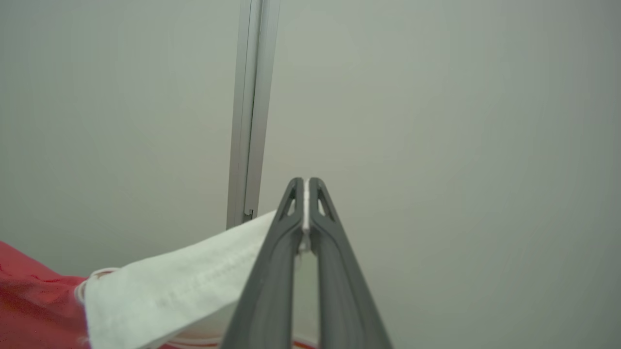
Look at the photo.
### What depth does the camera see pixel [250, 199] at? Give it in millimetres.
Its depth is about 521 mm.

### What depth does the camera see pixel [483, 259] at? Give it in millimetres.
Its depth is about 509 mm.

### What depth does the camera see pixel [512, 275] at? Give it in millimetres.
Its depth is about 512 mm.

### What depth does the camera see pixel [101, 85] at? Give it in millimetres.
Its depth is about 476 mm.

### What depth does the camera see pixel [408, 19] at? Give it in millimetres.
Its depth is about 408 mm.

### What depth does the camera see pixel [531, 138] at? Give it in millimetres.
Its depth is about 437 mm.

